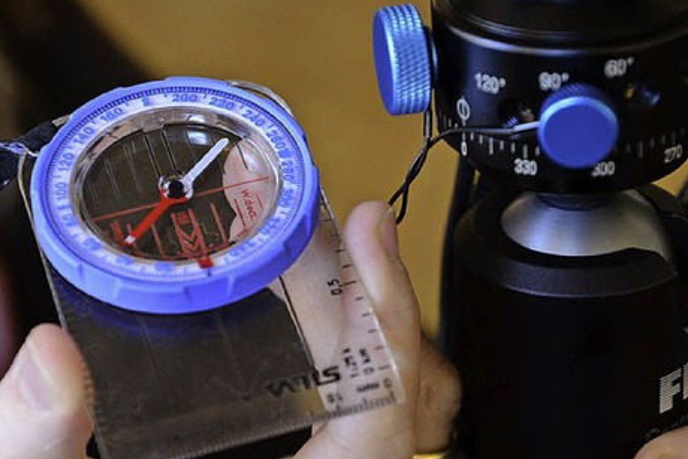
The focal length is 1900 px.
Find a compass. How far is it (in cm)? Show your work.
Pixel: (174, 195)
Opposite edges: (33, 213), (317, 177)
Apparent size = √((317 − 33)² + (213 − 177)²) = 286 px
Real size ≈ 5.3 cm
Distance from the camera = focal length × real size ÷ apparent size = 1900 × 5.3 ÷ 286 = 35.2 cm
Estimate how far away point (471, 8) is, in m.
0.333
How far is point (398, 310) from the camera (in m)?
0.341
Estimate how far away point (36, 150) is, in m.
0.355
